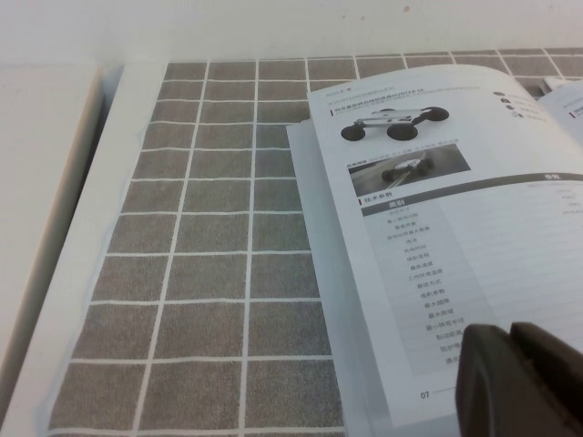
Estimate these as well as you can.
Depth reading at the white table strip seen at (101, 210)? -> 38.9 centimeters.
Which is more close to camera, the cloth seen at (210, 272) or the spot at pixel (327, 381)? -> The spot at pixel (327, 381).
Distance of the spot at pixel (124, 28) from the lens? -> 54.1 centimeters.
Quick one: depth of the spot at pixel (282, 340)? -> 30.3 centimeters.
So how far away from us is the spot at pixel (148, 183) in this picture? -> 41.3 centimeters.
